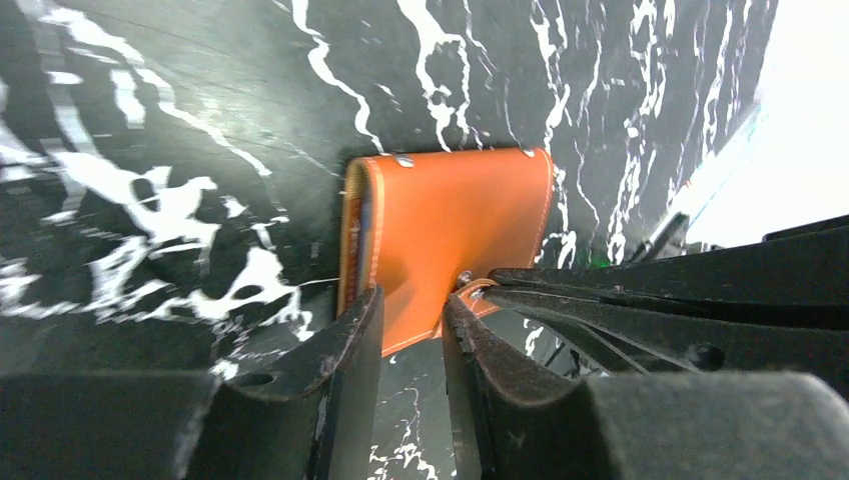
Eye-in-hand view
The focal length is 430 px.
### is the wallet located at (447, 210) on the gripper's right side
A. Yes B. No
A

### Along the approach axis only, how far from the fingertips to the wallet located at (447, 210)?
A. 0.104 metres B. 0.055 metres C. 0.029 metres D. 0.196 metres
C

